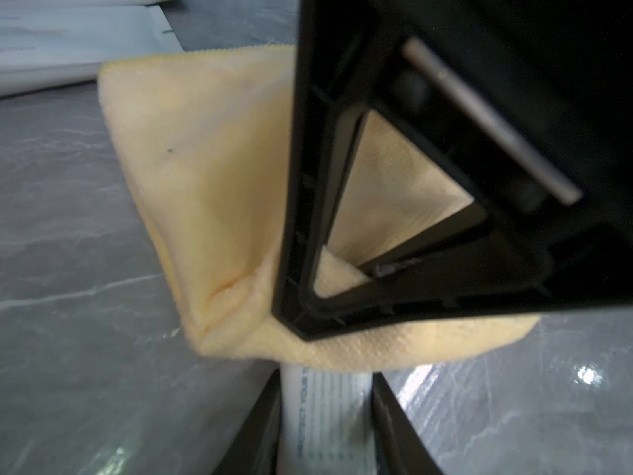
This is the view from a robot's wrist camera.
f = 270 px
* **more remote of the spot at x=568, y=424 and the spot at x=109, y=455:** The spot at x=568, y=424.
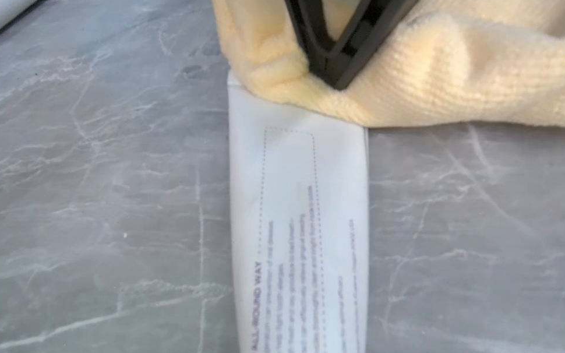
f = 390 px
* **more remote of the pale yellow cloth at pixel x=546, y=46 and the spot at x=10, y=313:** The spot at x=10, y=313.
